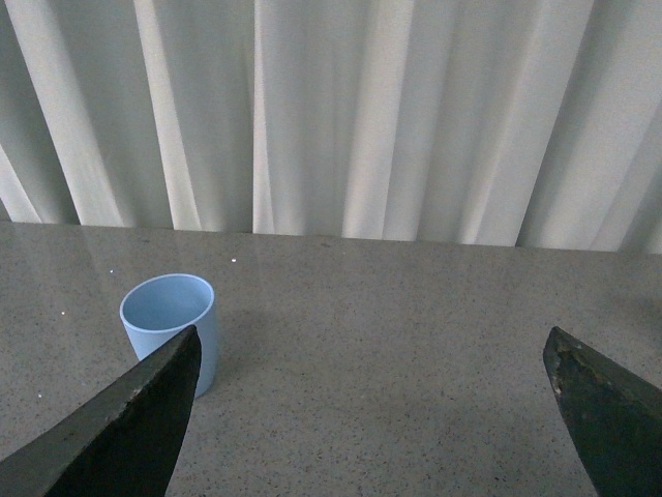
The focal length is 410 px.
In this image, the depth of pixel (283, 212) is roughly sixty-six centimetres.
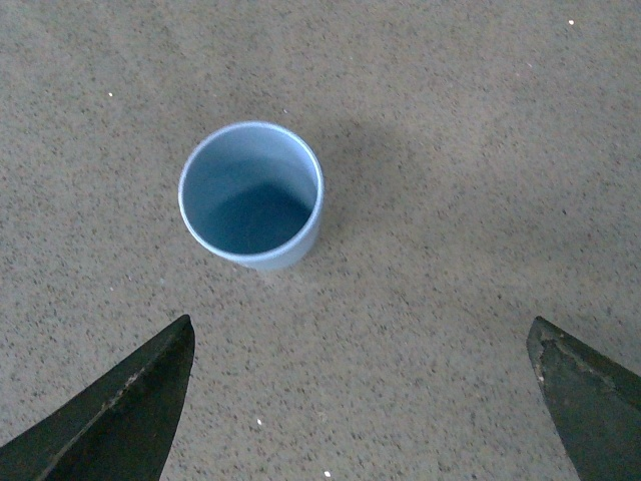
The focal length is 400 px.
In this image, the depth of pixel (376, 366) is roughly twenty-nine centimetres.
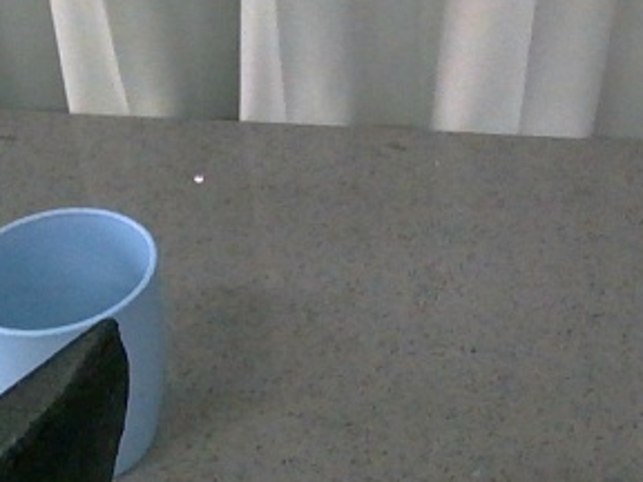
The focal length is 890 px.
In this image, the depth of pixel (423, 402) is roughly forty-five centimetres.
